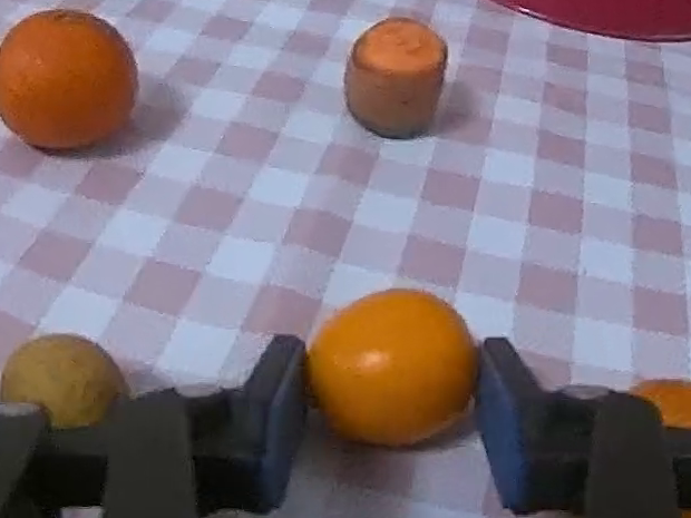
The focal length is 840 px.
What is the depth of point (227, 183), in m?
0.22
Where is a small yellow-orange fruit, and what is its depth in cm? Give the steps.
Pixel: (393, 365)
Edge pixels: (316, 406), (471, 335)
Size in pixels = √((471 - 316)² + (406 - 335)²) = 170 px
Physical size ≈ 2.9 cm
Depth = focal length · physical size / size in pixels = 840 · 2.9 / 170 = 14.3 cm
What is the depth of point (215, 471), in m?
0.10
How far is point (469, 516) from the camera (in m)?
0.15
